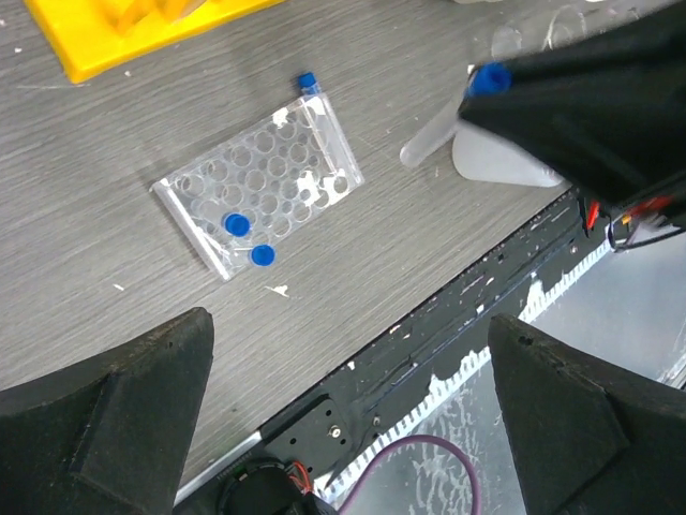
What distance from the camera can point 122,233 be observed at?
0.311 metres

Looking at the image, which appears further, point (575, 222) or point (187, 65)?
point (575, 222)

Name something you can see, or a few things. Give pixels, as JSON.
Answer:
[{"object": "clear grid rack", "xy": [262, 182]}]

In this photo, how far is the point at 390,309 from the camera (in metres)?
0.455

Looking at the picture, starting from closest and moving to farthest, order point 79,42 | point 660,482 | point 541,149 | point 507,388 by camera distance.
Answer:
point 660,482, point 507,388, point 541,149, point 79,42

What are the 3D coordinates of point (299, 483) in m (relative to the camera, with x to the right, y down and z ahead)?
(-0.038, 0.197, 0.402)

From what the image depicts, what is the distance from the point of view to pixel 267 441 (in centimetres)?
40.3

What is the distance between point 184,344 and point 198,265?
0.229 metres

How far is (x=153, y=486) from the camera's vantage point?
106 mm

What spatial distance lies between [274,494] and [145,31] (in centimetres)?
33.5

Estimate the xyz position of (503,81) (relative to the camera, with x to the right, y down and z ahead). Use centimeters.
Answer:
(6.6, -7.3, 18.9)

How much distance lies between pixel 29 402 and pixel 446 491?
58.2 cm

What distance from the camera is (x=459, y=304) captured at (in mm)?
506

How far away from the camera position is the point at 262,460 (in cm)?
39.7

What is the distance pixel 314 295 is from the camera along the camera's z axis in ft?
1.324

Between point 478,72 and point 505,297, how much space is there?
1.294ft

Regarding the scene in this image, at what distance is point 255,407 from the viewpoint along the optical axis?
39.5 centimetres

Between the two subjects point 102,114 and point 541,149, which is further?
point 102,114
